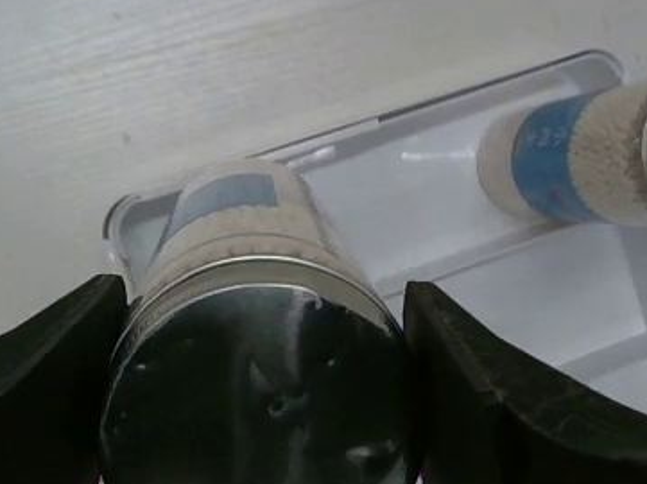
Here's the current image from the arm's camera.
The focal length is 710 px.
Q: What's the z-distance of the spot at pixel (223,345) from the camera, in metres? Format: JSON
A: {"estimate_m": 0.110}
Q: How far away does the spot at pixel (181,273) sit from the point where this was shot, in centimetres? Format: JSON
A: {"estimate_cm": 12.1}
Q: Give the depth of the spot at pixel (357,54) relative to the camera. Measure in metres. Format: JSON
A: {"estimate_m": 0.374}
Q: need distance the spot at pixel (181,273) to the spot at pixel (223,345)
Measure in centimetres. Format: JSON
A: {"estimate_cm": 1.7}
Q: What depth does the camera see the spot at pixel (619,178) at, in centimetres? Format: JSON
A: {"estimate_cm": 26.6}
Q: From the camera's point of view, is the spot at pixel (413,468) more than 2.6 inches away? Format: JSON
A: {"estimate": true}
